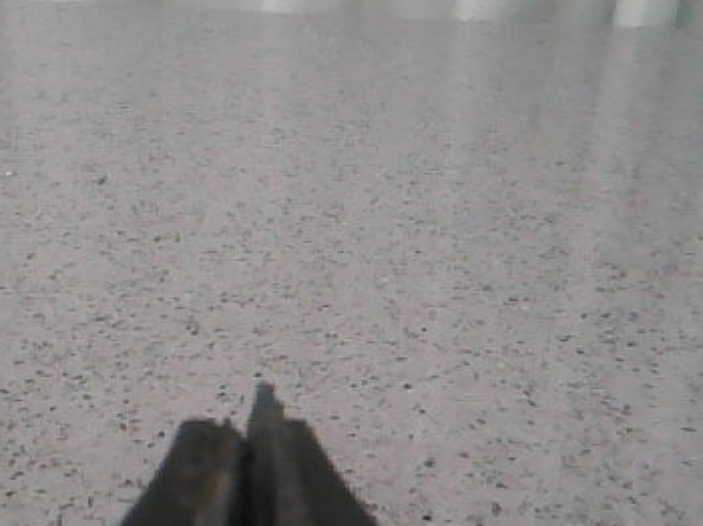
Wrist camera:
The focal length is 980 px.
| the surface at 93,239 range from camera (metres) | 0.335 |
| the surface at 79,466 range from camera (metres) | 0.227 |
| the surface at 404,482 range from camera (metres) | 0.234 |
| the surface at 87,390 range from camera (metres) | 0.254 |
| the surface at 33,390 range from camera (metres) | 0.252 |
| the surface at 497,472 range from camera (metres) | 0.240 |
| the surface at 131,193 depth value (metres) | 0.376 |
